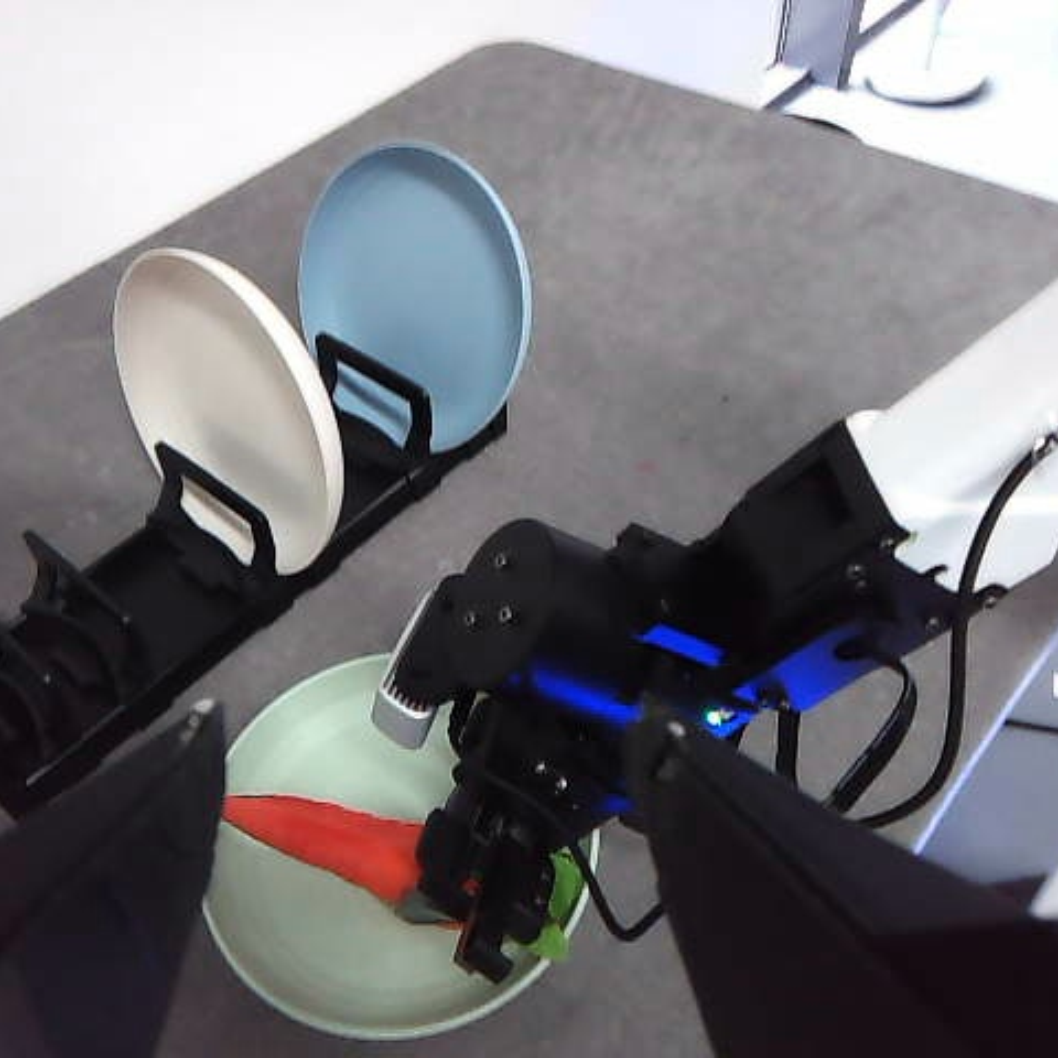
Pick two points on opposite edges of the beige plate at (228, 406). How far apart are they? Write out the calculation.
Physical size ≈ 19.9 cm
Opposite edges: (141, 254), (318, 556)
Size in pixels = √((318 - 141)² + (556 - 254)²) = 350 px
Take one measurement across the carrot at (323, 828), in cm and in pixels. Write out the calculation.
Physical size ≈ 3.4 cm
Opposite edges: (315, 867), (330, 800)
Size in pixels = √((330 - 315)² + (867 - 800)²) = 69 px
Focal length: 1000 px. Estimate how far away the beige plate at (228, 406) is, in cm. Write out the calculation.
Depth = focal length · physical size / size in pixels = 1000 · 19.9 / 350 = 56.9 cm
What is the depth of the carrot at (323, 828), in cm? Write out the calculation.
Depth = focal length · physical size / size in pixels = 1000 · 3.4 / 69 = 49.3 cm
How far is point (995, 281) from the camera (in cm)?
78.5
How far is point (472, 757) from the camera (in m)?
0.39
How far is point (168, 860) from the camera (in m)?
0.11
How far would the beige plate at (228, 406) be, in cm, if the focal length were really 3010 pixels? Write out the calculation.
Depth = focal length · physical size / size in pixels = 3010 · 19.9 / 350 = 171.1 cm
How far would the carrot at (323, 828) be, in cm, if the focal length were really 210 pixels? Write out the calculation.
Depth = focal length · physical size / size in pixels = 210 · 3.4 / 69 = 10.3 cm
